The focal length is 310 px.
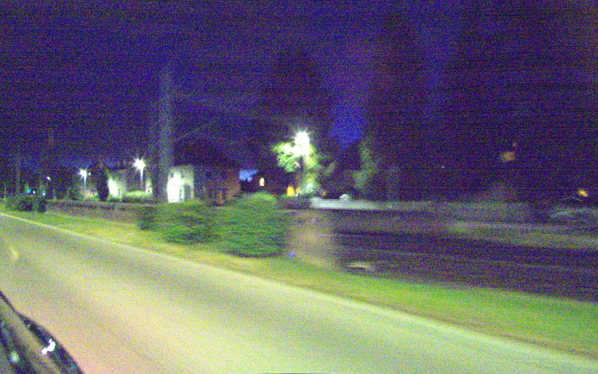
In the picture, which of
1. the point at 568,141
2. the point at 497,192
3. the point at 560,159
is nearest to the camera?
the point at 568,141

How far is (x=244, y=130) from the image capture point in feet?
88.9

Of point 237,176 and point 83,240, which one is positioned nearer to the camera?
point 83,240

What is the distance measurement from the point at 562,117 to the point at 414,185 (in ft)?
27.6

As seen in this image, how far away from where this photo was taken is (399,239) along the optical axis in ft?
45.3

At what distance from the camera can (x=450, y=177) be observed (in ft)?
70.3

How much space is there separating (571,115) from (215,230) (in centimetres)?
2164

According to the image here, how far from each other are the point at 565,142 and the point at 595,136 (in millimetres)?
1218

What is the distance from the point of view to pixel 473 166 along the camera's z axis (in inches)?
716

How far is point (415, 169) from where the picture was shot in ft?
66.8

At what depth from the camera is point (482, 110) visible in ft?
62.5

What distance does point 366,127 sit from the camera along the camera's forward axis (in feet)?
72.1

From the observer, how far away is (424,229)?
13249mm

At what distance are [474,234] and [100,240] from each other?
13.3 m

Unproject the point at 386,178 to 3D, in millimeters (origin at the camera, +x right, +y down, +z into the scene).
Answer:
(6320, -517, 21291)

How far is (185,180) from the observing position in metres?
45.1

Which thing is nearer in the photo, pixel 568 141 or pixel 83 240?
pixel 83 240

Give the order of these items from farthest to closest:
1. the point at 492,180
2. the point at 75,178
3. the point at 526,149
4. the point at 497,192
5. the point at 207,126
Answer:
the point at 75,178, the point at 497,192, the point at 492,180, the point at 526,149, the point at 207,126

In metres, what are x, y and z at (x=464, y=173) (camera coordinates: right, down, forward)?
(10.62, -0.76, 19.37)

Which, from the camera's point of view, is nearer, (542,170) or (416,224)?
(416,224)

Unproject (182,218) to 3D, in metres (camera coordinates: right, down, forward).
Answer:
(-2.95, 0.83, 8.21)

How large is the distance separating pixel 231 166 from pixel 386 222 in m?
37.0

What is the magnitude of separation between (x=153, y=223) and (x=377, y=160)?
50.3ft
